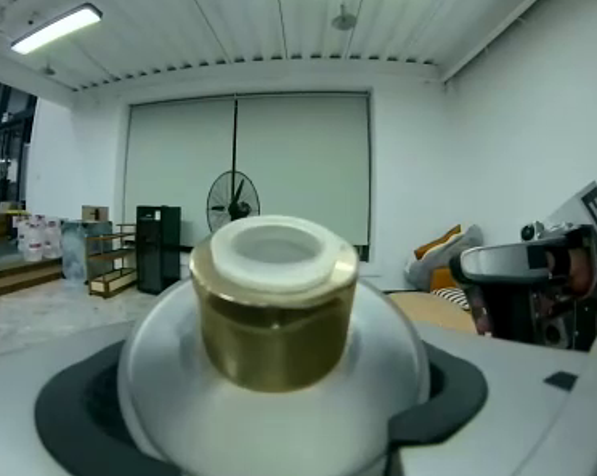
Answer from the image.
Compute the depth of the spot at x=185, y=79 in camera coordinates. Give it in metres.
about 2.633 m

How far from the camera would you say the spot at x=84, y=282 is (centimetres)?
about 255.9 cm

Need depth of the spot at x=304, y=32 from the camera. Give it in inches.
about 79.3 in

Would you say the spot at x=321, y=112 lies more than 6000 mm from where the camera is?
no

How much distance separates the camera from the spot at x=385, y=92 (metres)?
about 2.673 m

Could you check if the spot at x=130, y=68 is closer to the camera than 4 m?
yes

